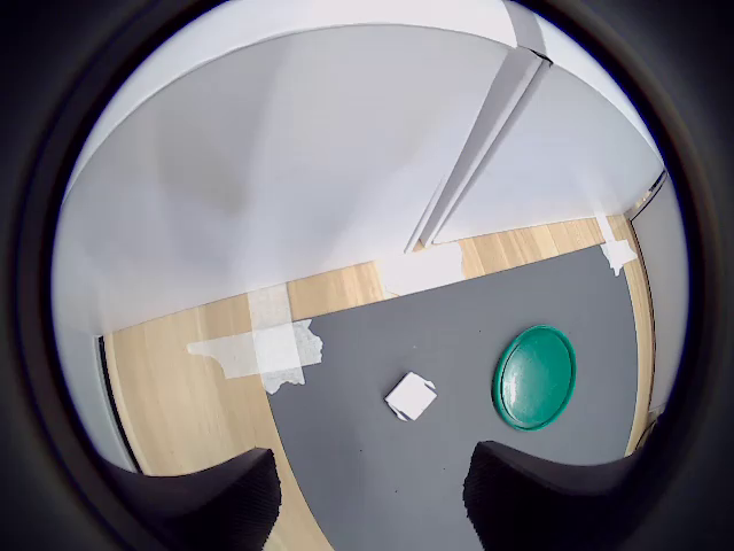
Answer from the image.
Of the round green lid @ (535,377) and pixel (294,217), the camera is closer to pixel (294,217).
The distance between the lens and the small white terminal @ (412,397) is 19.3 centimeters.
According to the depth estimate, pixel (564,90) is 7.5 centimeters from the camera.
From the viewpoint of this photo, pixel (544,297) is 23.2 centimeters away.
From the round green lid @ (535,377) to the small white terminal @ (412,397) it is 10.1 centimeters.
